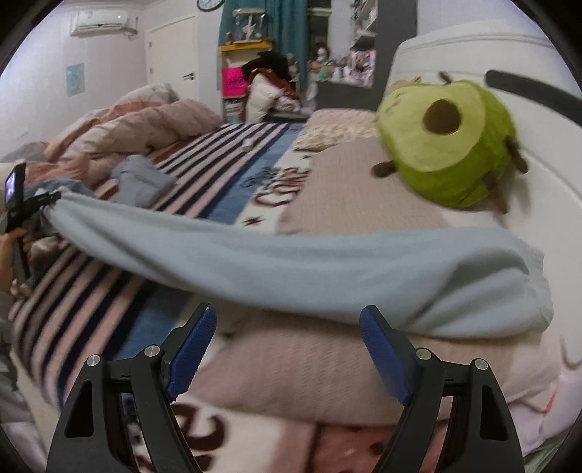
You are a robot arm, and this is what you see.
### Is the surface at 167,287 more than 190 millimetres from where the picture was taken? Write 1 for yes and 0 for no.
1

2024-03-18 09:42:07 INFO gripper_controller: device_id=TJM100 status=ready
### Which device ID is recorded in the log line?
TJM100

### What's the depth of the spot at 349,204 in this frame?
346 millimetres.

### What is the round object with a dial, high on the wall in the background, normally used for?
Telling the time

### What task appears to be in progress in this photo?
Spreading or folding a grey cloth item

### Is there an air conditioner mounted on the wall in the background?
Yes, there is an air conditioner on the wall.

